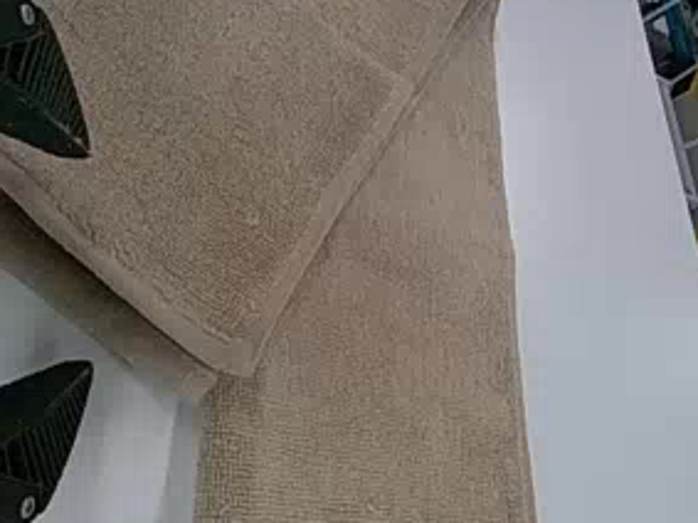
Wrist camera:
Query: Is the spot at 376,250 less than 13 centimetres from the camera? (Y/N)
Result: N
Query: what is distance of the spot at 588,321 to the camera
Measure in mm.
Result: around 340 millimetres
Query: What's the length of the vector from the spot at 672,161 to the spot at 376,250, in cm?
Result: around 32.0 centimetres
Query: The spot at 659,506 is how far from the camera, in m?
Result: around 0.318 metres
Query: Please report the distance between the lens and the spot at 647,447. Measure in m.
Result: around 0.329 metres
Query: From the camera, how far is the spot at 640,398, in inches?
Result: around 13.4 inches
